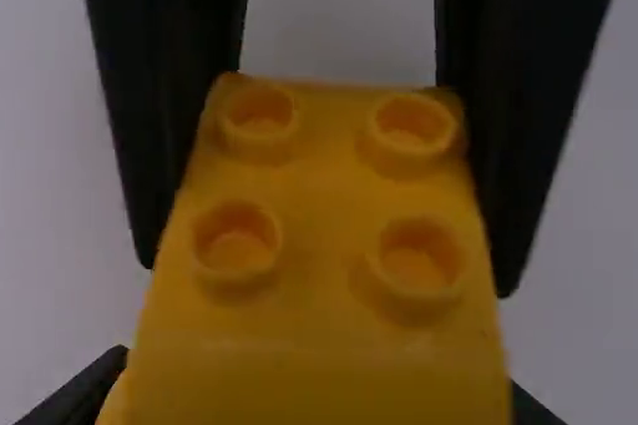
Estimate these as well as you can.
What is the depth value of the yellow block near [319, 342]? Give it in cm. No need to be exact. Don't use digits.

four centimetres

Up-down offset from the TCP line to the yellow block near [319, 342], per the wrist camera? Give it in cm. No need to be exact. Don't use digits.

up: four centimetres

